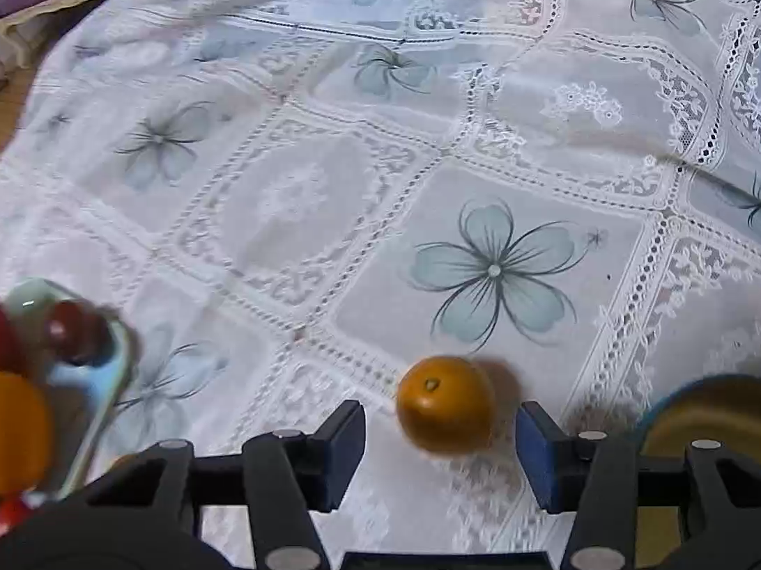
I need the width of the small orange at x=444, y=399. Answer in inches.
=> 1.4 inches
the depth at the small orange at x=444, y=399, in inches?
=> 6.9 inches
